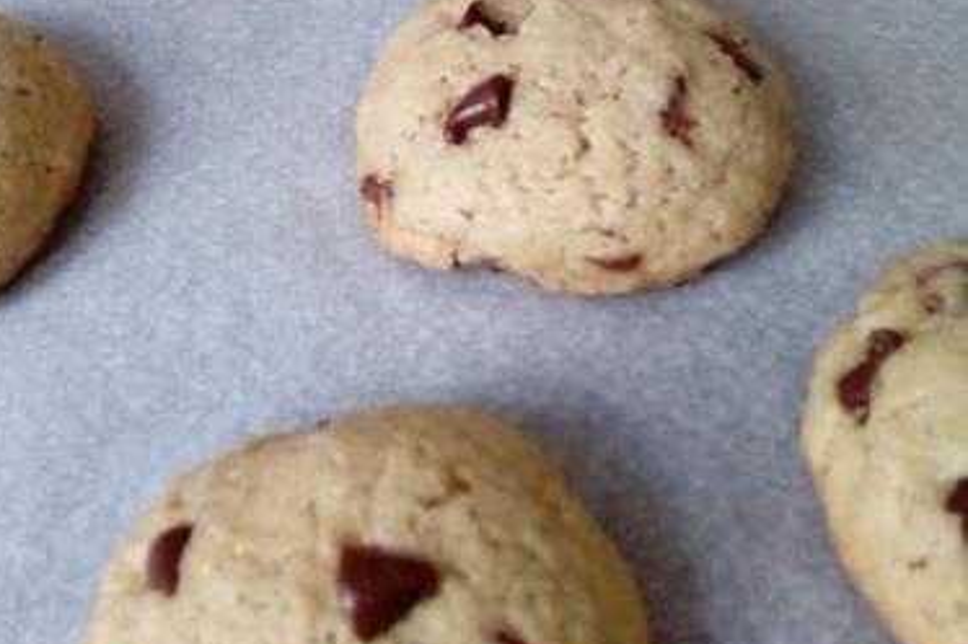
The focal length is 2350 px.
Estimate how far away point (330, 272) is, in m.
0.281
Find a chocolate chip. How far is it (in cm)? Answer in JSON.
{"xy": [381, 588], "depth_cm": 22.5}
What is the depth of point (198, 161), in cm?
29.6
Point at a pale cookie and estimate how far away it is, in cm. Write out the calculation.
Position in the image: (570, 130)
Endpoints: (358, 130), (788, 130)
Size in pixels = 788 - 358 = 430 px
Physical size ≈ 5.0 cm
Depth = focal length * physical size / size in pixels = 2350 * 5.0 / 430 = 27.3 cm
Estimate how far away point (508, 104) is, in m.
0.275
